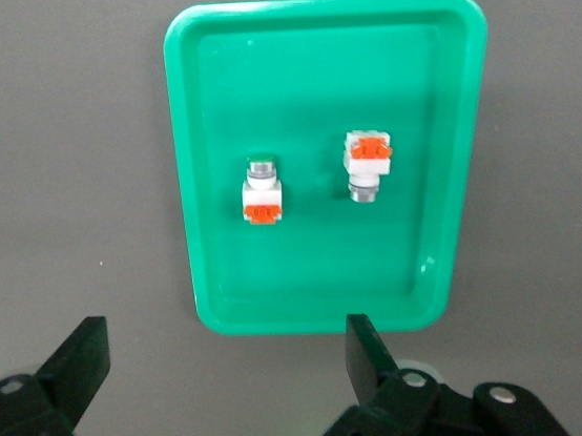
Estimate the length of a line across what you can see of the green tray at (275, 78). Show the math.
Real span ≈ 26.1 cm
Edges: (179, 171), (467, 158)
Apparent span = sqrt((467 - 179)^2 + (171 - 158)^2) = 288 px
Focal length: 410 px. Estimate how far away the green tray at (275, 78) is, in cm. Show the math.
Distance from the camera = focal length * real span / apparent span = 410 * 26.1 / 288 = 37.2 cm
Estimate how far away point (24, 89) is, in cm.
37.9
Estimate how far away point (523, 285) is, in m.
0.445
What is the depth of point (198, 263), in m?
0.411
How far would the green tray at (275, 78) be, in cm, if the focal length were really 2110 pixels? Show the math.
Distance from the camera = focal length * real span / apparent span = 2110 * 26.1 / 288 = 191.2 cm
